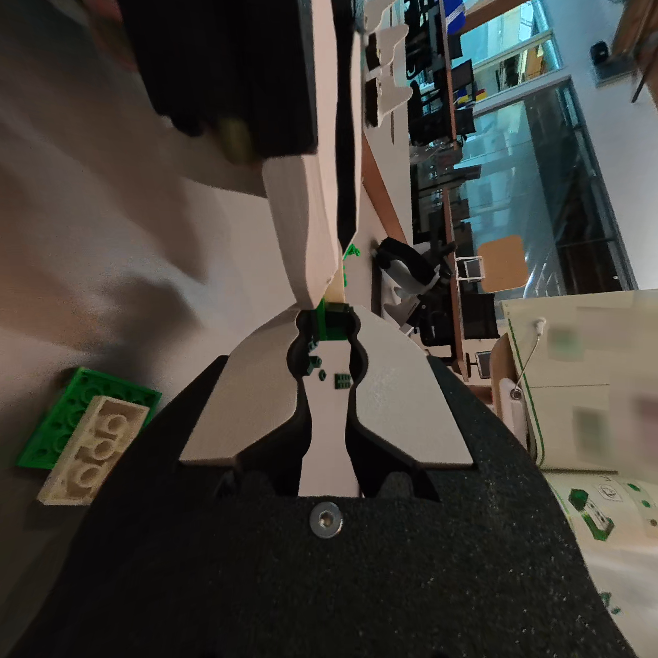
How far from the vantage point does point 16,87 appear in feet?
0.309

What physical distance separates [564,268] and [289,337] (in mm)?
4574

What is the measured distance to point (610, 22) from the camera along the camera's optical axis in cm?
396.3

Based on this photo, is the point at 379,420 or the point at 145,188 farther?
the point at 145,188

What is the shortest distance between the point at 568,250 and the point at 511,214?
91.4 cm

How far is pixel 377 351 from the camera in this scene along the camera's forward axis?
96 mm

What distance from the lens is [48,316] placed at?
96 millimetres

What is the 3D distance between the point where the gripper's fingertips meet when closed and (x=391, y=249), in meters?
0.326

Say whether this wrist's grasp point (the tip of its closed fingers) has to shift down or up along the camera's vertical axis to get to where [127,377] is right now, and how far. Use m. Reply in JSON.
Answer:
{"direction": "down", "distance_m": 0.030}

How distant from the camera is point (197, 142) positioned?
0.083m

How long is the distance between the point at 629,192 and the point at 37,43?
16.758 feet

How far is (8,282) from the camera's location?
0.089 m

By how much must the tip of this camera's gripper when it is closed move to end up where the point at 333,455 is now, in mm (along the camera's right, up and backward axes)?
(5, -134, -128)

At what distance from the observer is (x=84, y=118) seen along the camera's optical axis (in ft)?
0.365

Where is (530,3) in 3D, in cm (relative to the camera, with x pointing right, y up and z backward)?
(339.2, 548.2, -465.0)

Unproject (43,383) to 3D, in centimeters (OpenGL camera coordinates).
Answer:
(-9.7, -1.8, -9.4)

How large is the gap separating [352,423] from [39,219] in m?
0.127

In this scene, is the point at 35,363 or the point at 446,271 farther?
the point at 446,271

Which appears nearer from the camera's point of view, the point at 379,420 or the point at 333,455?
the point at 379,420

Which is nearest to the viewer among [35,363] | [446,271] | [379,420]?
[379,420]

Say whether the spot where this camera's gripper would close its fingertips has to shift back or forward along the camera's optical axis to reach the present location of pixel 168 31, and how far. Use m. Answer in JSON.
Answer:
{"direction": "back", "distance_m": 0.084}

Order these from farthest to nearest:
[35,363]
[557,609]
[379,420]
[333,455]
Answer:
[333,455] > [35,363] > [379,420] > [557,609]

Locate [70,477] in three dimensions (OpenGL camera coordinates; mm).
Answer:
(-82, -47, -87)

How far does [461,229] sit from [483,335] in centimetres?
249.1

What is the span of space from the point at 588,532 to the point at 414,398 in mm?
298

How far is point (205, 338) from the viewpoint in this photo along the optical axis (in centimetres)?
15.3

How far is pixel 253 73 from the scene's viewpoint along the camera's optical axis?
0.060m
